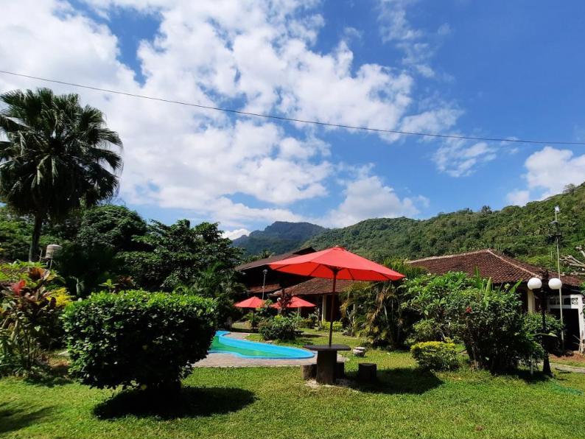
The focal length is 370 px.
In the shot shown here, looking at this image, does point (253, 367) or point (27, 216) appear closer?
point (253, 367)

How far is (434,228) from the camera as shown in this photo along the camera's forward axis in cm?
5987

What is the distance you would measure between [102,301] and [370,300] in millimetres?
9391

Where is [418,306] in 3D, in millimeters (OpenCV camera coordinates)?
(3751, 2625, 10371)

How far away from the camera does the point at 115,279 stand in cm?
1307

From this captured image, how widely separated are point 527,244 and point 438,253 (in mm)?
11489

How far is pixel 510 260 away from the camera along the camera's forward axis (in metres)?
18.0

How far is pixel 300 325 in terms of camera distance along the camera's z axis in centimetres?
2190

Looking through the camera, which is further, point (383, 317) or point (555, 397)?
point (383, 317)

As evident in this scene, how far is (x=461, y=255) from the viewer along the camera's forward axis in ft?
68.1

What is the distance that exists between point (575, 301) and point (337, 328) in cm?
1239

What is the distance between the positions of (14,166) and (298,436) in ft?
53.6

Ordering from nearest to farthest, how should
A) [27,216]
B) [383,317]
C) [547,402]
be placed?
[547,402]
[383,317]
[27,216]

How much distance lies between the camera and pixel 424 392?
20.7 ft

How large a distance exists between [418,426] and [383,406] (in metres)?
0.96

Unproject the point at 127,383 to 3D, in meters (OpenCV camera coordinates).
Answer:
(-2.22, 2.27, 5.18)

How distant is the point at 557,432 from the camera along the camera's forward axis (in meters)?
4.12

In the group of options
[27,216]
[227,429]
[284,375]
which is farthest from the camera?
[27,216]

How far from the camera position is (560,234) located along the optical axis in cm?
2991

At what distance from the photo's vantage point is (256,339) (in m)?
16.5

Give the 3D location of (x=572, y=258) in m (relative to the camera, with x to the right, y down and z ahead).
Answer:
(3.63, 0.50, 4.32)

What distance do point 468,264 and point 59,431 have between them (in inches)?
754
